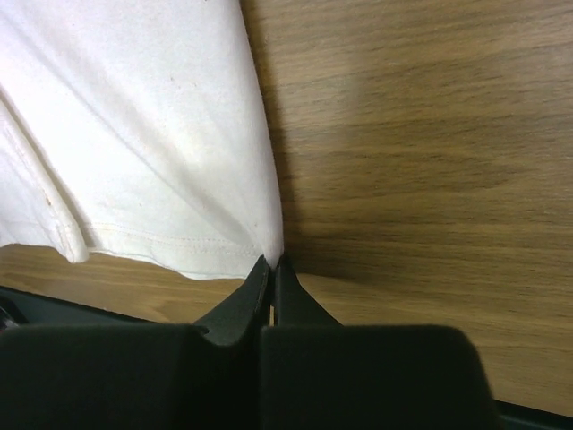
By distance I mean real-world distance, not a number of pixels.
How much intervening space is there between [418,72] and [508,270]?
70 millimetres

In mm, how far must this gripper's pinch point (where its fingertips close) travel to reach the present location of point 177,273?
70

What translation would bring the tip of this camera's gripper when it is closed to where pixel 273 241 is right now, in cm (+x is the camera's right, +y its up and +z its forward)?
(0.0, 1.0, -1.2)

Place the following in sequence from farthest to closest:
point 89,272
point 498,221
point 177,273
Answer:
point 89,272
point 177,273
point 498,221

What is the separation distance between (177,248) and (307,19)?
0.12 m

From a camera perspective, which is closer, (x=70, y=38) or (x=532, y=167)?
(x=532, y=167)

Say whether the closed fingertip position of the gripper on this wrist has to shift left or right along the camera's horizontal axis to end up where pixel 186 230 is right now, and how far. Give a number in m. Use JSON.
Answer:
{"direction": "left", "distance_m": 0.041}

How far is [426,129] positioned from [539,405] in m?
0.13

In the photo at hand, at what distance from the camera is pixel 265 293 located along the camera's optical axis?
101mm

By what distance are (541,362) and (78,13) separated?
0.20m

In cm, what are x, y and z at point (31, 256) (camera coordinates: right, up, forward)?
(-19.2, -3.0, 25.9)

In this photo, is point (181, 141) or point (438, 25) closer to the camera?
point (438, 25)

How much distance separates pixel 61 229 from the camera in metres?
0.20

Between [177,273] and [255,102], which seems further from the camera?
[177,273]

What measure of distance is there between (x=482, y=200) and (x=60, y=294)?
310 mm

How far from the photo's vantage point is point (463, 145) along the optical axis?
0.09 m

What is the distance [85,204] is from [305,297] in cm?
14.5

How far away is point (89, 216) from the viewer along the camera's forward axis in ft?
0.62

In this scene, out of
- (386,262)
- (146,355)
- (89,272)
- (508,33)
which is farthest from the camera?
(89,272)

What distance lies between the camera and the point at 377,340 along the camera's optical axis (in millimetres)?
33

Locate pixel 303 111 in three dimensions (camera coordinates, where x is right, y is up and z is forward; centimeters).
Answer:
(0.5, 3.2, 10.7)

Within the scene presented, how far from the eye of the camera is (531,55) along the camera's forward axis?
7.8 cm

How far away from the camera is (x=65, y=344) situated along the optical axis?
0.03 meters

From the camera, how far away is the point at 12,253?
27.1cm

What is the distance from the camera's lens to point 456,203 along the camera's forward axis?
0.345 feet

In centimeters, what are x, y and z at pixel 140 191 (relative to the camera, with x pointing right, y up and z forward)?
(-6.7, 1.2, 15.9)

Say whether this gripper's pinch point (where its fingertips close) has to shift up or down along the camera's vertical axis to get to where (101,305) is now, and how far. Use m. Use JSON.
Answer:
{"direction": "down", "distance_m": 0.047}
